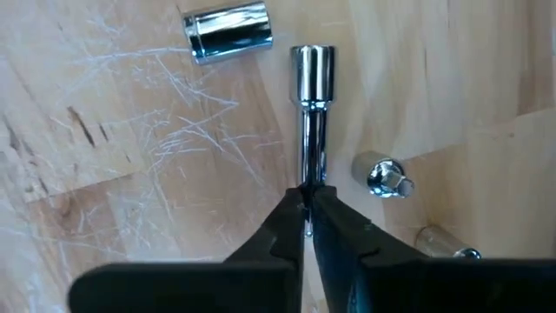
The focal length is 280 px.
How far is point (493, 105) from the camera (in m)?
0.12
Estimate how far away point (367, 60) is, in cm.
10.8
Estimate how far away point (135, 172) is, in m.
0.10
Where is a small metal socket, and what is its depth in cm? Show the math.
Pixel: (377, 170)
Edges: (375, 194), (390, 158)
Size in pixels = √((390 − 375)² + (194 − 158)²) = 39 px
Real size ≈ 1.4 cm
Distance = focal length × real size ÷ size in pixels = 280 × 1.4 ÷ 39 = 10.1 cm
